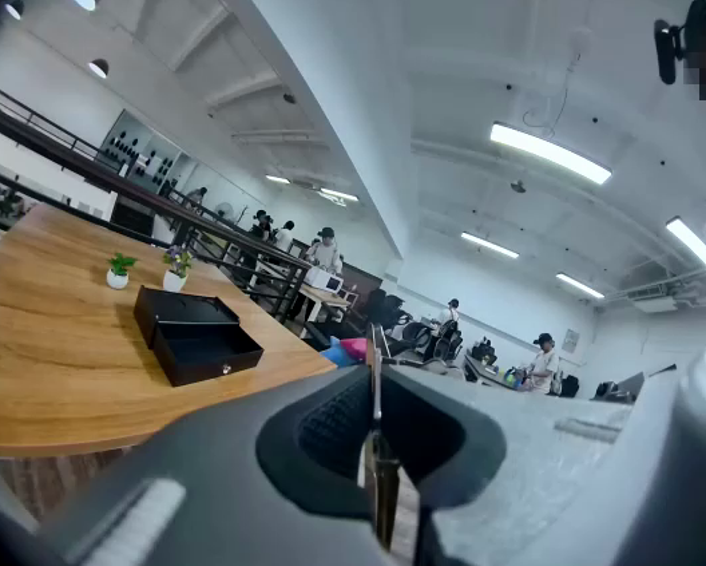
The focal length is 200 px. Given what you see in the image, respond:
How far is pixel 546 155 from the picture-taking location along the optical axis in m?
1.094

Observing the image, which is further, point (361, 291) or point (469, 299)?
point (361, 291)

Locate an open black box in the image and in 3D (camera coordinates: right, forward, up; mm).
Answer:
(195,333), at (-376, 423, -126)

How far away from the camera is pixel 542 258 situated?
11.025 ft

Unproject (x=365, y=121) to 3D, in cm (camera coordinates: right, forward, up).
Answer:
(9.9, 166.1, 161.1)

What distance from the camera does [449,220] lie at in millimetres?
3978

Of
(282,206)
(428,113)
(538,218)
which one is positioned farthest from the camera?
(282,206)

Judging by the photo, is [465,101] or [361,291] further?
[361,291]

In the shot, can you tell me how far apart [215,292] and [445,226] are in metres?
4.652

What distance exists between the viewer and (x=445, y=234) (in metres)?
4.588

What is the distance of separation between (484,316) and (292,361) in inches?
182.82

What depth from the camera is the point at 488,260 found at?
4128 mm

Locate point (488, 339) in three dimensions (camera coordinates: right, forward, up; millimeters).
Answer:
(2985, 3902, -1310)

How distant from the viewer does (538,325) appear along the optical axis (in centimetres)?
349.0

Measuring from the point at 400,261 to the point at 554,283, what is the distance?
3807 mm

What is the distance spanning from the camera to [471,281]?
4238 millimetres

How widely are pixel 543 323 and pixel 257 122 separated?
8107 millimetres

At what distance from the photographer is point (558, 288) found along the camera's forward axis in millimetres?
3384

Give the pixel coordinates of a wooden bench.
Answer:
(35, 349)
